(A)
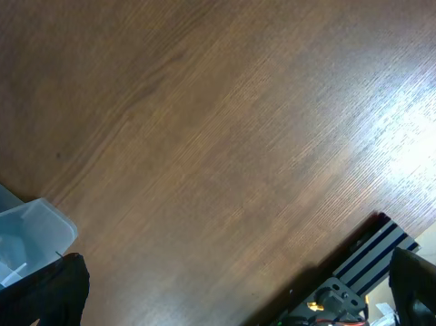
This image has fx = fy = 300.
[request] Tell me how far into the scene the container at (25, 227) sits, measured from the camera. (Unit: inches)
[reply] 14.5in
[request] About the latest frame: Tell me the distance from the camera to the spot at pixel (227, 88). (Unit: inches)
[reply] 13.7in
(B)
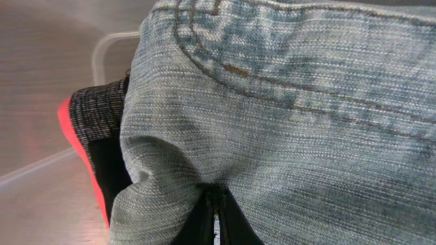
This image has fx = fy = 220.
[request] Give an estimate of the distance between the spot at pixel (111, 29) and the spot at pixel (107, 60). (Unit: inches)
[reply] 0.9in
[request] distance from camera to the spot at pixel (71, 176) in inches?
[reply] 7.3in
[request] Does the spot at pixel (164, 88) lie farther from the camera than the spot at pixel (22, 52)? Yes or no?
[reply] No
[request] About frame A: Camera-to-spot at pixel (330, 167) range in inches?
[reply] 14.3in
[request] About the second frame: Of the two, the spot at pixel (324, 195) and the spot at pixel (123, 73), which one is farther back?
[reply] The spot at pixel (123, 73)
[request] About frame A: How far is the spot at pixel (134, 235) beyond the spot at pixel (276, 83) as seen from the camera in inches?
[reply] 2.2in
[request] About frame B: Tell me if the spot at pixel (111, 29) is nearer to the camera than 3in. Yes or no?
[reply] No
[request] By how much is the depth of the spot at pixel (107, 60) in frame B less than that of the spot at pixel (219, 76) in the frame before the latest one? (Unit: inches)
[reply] 7.1in
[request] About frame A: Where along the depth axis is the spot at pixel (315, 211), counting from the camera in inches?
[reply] 14.9in
